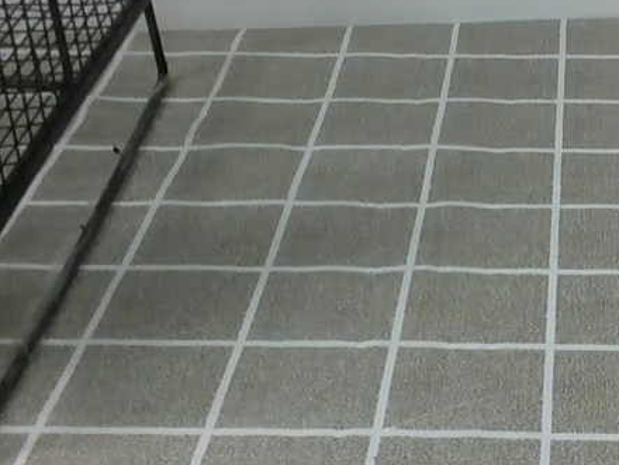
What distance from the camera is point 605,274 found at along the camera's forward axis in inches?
16.09

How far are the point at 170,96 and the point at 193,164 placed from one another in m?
0.06

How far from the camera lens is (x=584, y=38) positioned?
55.4 centimetres

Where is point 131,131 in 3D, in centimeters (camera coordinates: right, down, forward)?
(-6.8, -3.9, 52.0)

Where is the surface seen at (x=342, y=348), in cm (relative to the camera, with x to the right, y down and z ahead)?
(1.0, 3.5, 39.2)

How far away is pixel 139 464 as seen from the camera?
36.1 centimetres

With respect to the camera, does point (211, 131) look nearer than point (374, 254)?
No

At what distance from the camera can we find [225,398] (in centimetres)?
37.9

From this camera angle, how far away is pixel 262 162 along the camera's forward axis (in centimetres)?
49.2

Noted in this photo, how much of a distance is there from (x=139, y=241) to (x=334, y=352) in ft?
0.32

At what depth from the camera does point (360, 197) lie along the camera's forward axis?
0.46 metres

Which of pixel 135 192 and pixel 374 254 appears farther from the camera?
pixel 135 192

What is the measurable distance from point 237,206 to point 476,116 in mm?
106

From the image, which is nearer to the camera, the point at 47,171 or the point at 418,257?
the point at 418,257

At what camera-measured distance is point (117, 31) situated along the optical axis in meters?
0.51

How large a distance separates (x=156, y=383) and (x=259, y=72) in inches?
7.95

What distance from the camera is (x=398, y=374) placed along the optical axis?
1.245 feet

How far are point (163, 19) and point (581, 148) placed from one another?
0.722 ft

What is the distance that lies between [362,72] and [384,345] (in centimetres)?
18.6

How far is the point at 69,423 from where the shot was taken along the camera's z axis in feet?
1.24

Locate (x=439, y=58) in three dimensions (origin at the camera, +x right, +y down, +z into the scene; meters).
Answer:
(0.056, -0.075, 0.550)
